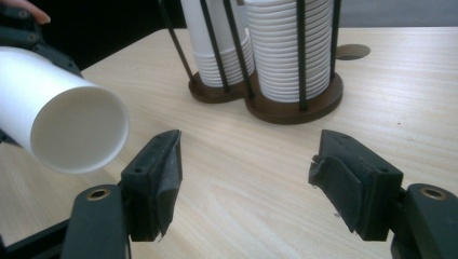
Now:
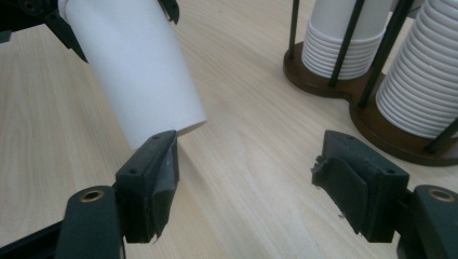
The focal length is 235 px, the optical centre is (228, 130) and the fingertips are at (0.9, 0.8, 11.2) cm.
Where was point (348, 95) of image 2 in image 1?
[241, 93]
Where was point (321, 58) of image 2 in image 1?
[210, 73]
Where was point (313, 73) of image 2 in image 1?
[212, 87]
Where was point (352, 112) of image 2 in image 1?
[247, 105]
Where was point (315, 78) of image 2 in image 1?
[215, 90]
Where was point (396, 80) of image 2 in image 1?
[259, 67]
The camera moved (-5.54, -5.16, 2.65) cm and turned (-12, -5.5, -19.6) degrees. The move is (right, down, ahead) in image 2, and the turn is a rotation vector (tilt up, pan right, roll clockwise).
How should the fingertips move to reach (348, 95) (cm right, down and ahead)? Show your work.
Same point in image 1: (241, 93)
Lens distortion: small
Corrected for the turn = (241, 93) rotated by (12, 5.5, 19.6) degrees = (286, 51)
Parallax in x = 286 − 348 = -62 px
Pixels from centre = 286 − 228 = 58 px
Depth = (focal length × move right − pixels from centre × move ahead) / parallax = (235 × (-5.54) − 58 × 2.65) / (-62) = (-1301.9 − 153.7) / (-62) = -1455.6 / (-62) = 23.5 cm
Right of the camera = (x − centre x) × depth / focal length = (348 − 228) × 23.5 / 235 = 12.0 cm
Down from the camera = (y − centre y) × depth / focal length = (95 − 130) × 23.5 / 235 = -3.5 cm
From the fingertips = (right, down, depth) − fingertips = (12.0, -3.5, 23.5) − (0.9, 0.8, 11.2) = (11.1, -4.3, 12.3) cm
Would the fingertips close on that exact spot? no
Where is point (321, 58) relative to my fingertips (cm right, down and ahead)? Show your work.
Same point in image 1: (210, 73)
Lens distortion: small
Corrected for the turn = (210, 73) rotated by (12, 5.5, 19.6) degrees = (262, 19)
Parallax in x = 262 − 321 = -59 px
Pixels from centre = 262 − 228 = 34 px
Depth = (focal length × move right − pixels from centre × move ahead) / parallax = (235 × (-5.54) − 34 × 2.65) / (-59) = (-1301.9 − 90.1) / (-59) = -1392 / (-59) = 23.6 cm
Right of the camera = (x − centre x) × depth / focal length = (321 − 228) × 23.6 / 235 = 9.3 cm
Down from the camera = (y − centre y) × depth / focal length = (58 − 130) × 23.6 / 235 = -7.2 cm
From the fingertips = (right, down, depth) − fingertips = (9.3, -7.2, 23.6) − (0.9, 0.8, 11.2) = (8.4, -8.0, 12.4) cm
Would the fingertips close on that exact spot? no
